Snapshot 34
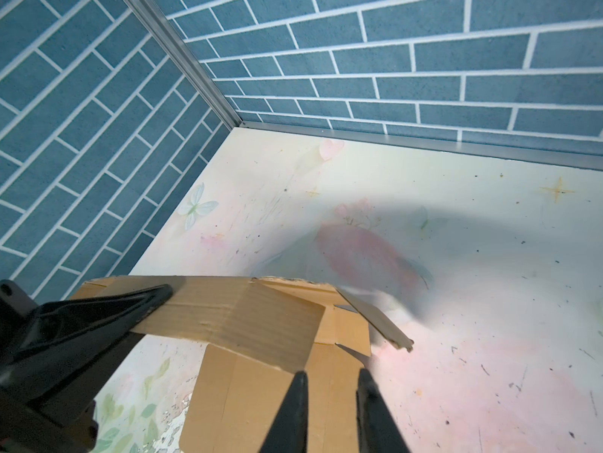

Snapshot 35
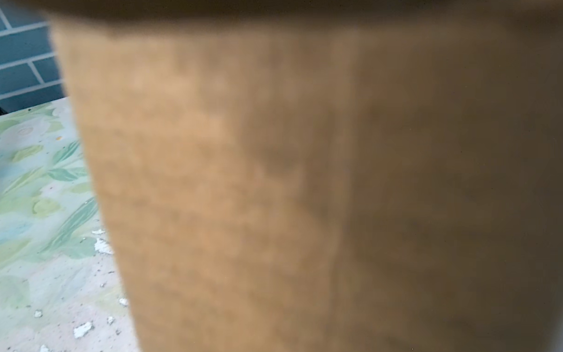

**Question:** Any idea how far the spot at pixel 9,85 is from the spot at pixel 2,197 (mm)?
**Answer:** 276 mm.

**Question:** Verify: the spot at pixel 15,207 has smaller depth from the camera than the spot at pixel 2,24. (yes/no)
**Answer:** Yes.

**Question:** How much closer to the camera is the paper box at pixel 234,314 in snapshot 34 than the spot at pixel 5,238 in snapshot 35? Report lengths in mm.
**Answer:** 121 mm.

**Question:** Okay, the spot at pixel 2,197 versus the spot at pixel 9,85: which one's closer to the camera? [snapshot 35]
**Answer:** The spot at pixel 2,197.

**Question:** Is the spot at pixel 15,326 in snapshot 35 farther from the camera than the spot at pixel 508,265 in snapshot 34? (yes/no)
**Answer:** No.

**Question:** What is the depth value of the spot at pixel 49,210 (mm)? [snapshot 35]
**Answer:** 301 mm.

